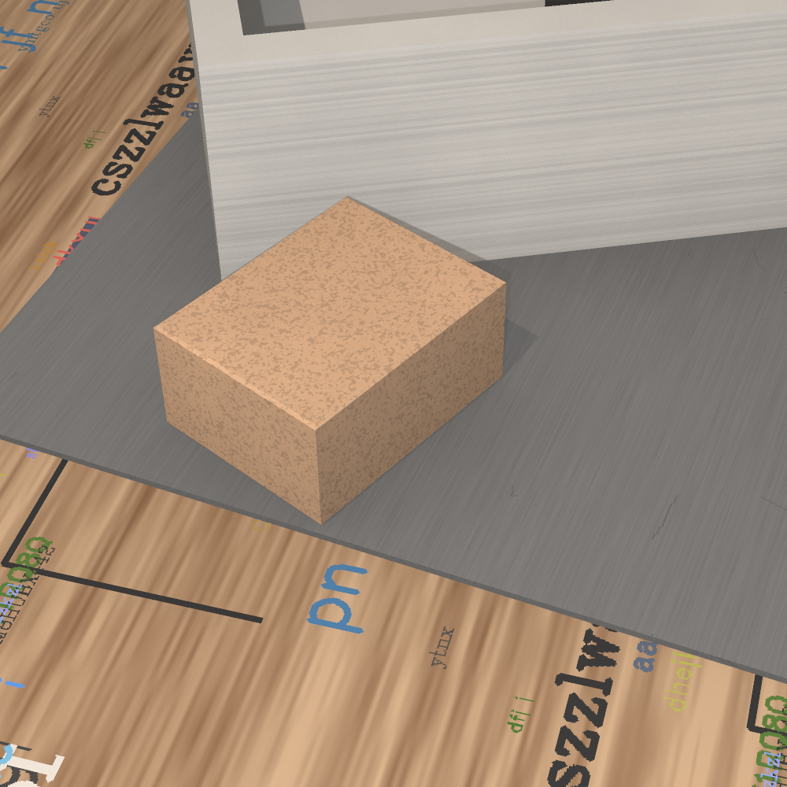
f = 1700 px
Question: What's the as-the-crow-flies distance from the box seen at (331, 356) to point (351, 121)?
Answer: 3.0 in

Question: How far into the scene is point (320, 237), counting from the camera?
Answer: 17.8 in

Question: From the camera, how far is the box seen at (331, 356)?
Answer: 16.5 in

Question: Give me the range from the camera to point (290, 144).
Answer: 18.1 in

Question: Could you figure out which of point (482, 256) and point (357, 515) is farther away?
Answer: point (482, 256)

